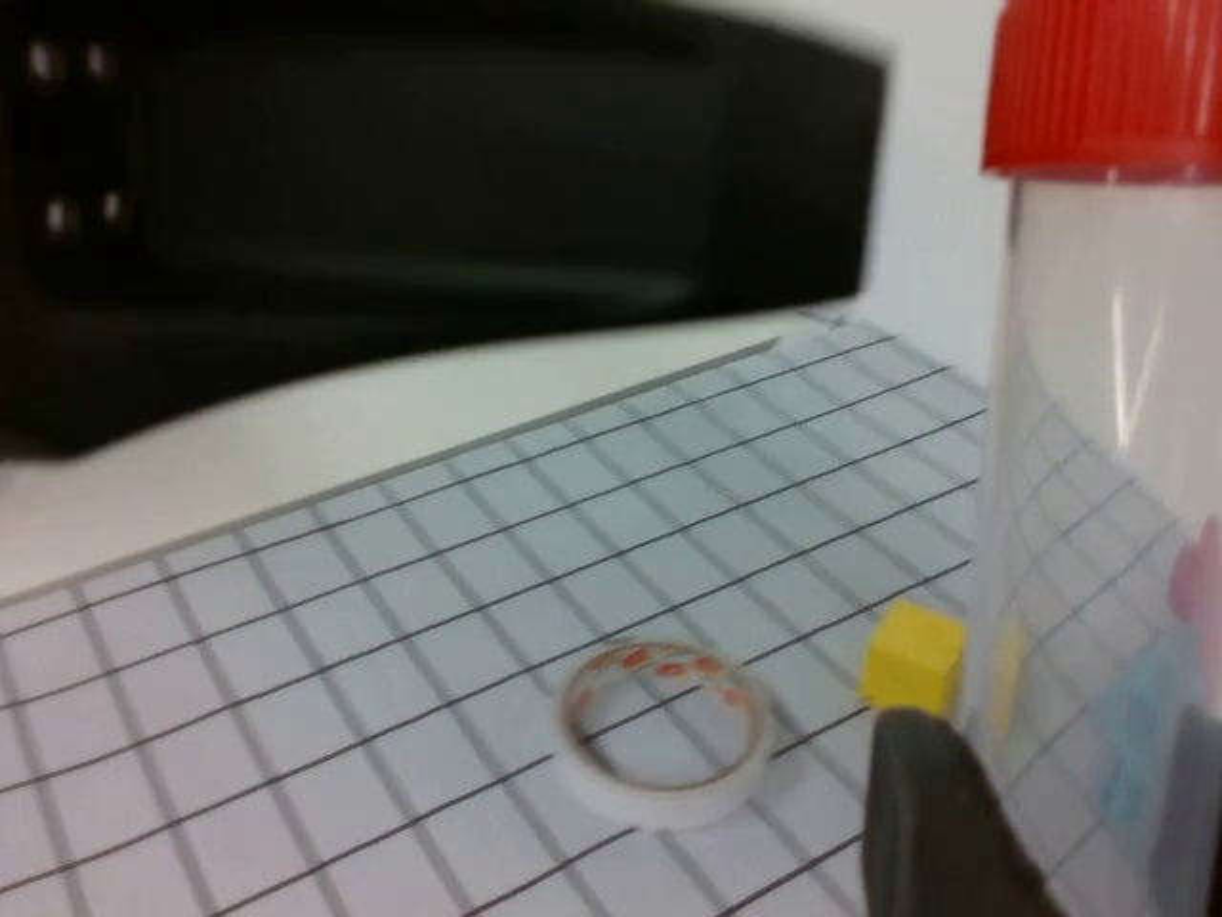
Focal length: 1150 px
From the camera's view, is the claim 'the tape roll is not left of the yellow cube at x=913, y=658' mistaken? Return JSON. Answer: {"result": "yes"}
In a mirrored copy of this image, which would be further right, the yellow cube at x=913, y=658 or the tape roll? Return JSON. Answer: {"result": "the tape roll"}
